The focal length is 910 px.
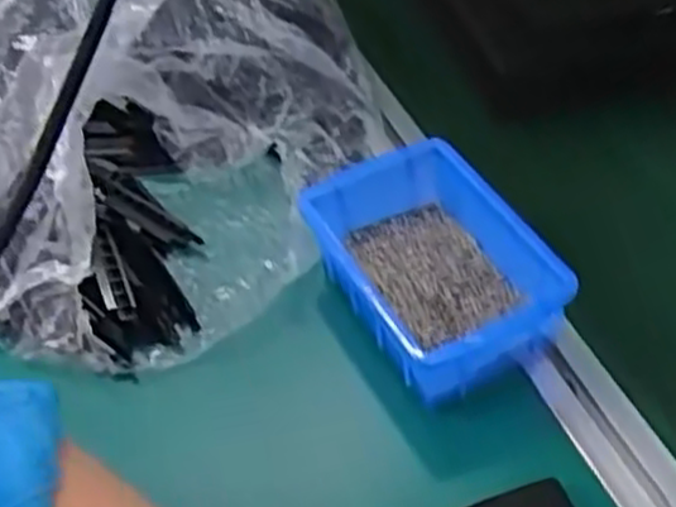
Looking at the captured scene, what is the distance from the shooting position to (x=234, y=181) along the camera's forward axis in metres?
0.597

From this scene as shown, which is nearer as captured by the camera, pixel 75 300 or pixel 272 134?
pixel 75 300

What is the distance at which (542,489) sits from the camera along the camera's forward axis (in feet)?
1.386

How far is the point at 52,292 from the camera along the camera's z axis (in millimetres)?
509

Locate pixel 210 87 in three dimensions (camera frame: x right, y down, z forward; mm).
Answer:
(-77, -101, 568)

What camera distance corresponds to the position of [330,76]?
60.7 centimetres

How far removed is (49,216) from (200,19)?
150 mm

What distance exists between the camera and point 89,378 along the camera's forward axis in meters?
0.504

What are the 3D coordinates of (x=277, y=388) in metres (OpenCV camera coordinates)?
(-0.032, 0.072, 0.490)

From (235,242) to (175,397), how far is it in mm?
111

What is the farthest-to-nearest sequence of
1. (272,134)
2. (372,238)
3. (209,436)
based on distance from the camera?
(272,134) > (372,238) > (209,436)

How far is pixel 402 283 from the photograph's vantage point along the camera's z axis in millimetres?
501

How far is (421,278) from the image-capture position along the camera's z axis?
1.655ft

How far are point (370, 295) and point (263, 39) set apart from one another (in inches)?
7.83

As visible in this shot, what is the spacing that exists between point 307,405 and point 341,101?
0.738 ft

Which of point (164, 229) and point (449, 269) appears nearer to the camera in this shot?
point (449, 269)

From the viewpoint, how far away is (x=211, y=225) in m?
0.568

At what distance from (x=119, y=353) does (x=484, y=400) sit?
0.200 metres

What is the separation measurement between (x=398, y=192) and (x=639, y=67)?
240mm

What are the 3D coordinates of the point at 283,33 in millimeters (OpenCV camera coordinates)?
(-34, -143, 599)

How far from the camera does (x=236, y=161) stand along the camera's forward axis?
591 mm

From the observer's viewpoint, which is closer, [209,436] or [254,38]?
[209,436]

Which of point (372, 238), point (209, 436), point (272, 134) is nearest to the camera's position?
point (209, 436)
